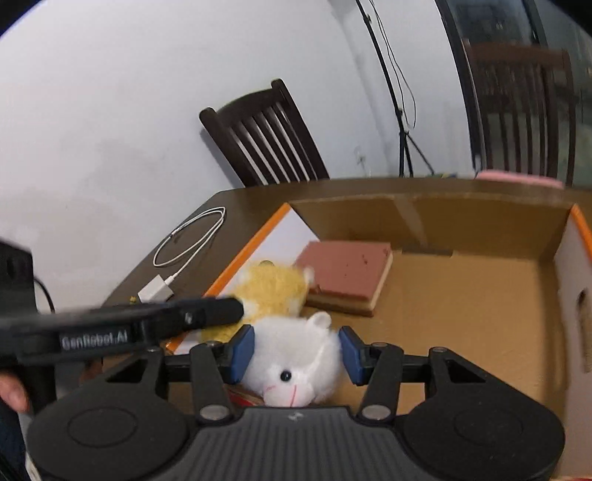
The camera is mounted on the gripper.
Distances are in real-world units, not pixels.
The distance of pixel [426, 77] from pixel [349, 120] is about 55.5 centimetres.
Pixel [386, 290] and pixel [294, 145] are 79.2 centimetres apart.
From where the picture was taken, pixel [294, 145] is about 90.5 centimetres away.
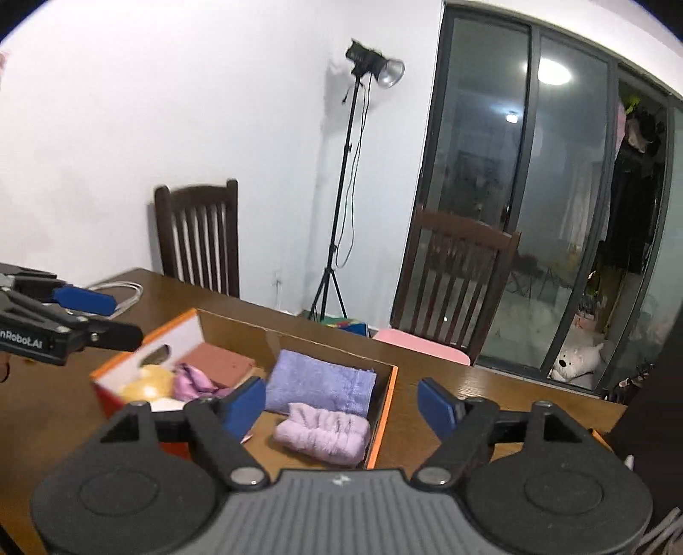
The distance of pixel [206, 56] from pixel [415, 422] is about 113.4 centimetres.
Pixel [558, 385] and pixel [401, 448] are 203.0 centimetres apart.
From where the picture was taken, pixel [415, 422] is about 40.9 centimetres away.
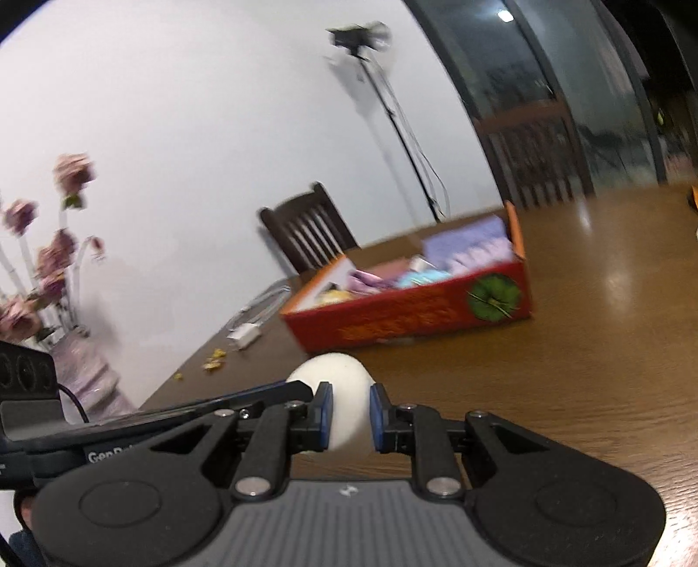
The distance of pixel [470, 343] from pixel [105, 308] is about 74.6 centimetres.
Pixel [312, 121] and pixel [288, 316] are 129.1 centimetres apart.
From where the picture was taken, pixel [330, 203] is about 125.6 centimetres away.
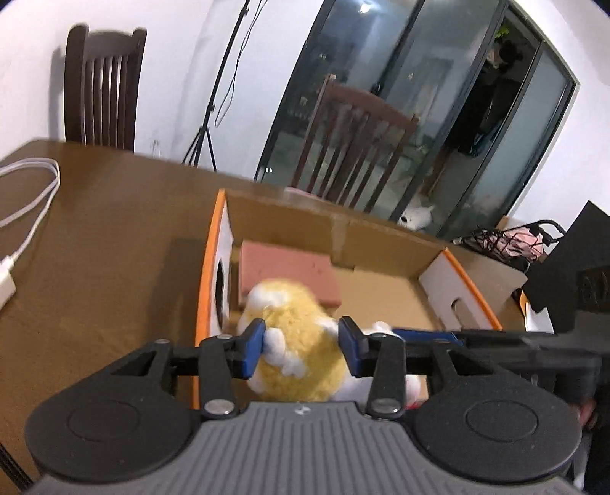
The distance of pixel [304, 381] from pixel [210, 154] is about 170.5 centimetres.
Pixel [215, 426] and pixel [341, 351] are 9.7 centimetres apart.
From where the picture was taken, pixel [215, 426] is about 5.2 centimetres away.
